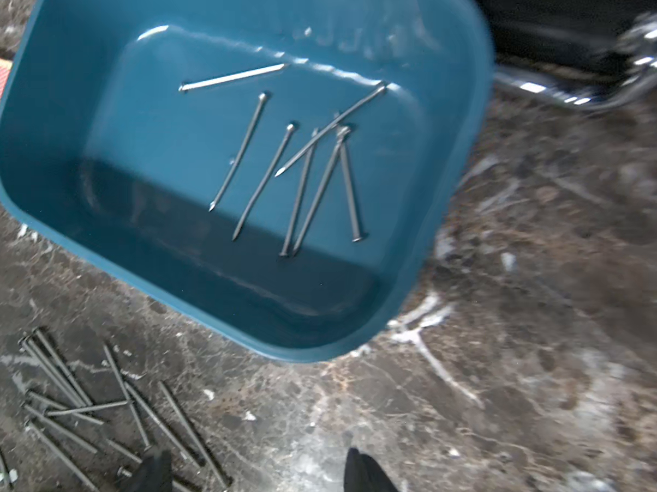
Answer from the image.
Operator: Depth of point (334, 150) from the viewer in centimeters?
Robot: 22.4 centimetres
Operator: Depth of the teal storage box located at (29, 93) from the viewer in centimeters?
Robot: 19.8 centimetres
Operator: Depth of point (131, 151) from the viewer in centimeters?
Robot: 23.9 centimetres
